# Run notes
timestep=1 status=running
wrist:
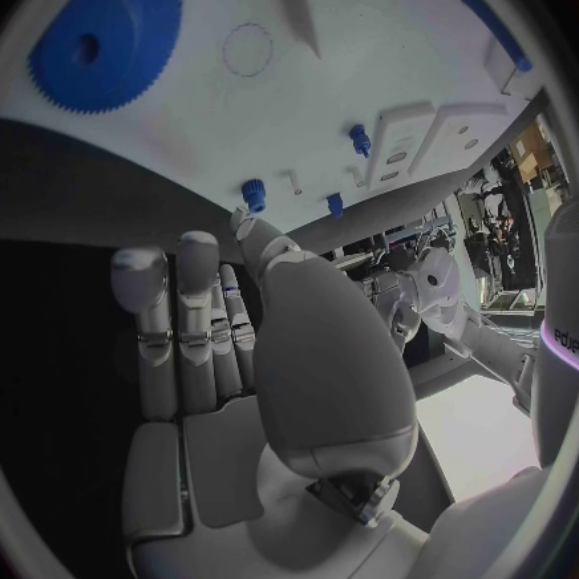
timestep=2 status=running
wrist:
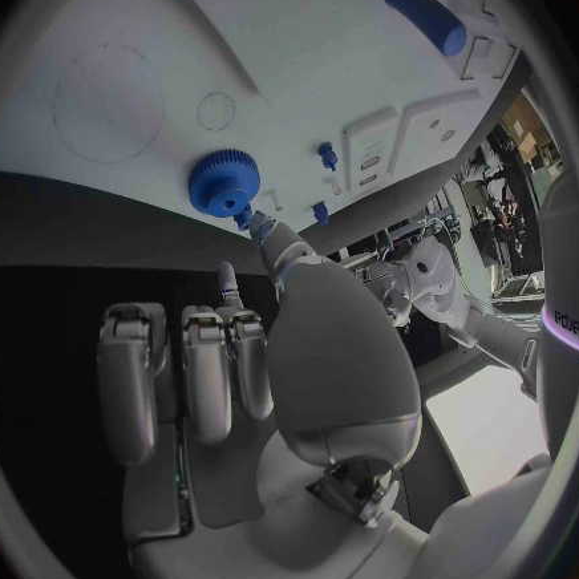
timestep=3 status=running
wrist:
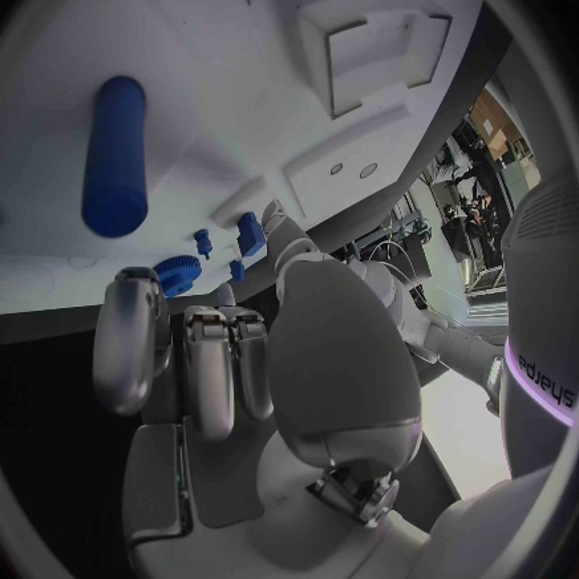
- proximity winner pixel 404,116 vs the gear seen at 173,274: pixel 404,116
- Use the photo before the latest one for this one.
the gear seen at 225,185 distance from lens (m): 0.115
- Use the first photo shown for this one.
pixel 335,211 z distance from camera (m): 0.223
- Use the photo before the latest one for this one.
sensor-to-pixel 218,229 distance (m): 0.215
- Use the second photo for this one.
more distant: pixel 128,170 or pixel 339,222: pixel 339,222
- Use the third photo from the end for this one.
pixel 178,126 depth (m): 0.070
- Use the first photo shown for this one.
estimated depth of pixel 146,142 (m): 0.067
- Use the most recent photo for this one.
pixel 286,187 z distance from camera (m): 0.148
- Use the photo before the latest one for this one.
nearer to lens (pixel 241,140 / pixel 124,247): pixel 241,140
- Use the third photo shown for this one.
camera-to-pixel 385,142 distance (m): 0.128
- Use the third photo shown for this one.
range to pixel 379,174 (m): 0.188
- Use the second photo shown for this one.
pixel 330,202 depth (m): 0.260
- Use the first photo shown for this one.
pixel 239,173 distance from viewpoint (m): 0.131
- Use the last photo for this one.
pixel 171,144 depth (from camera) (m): 0.056
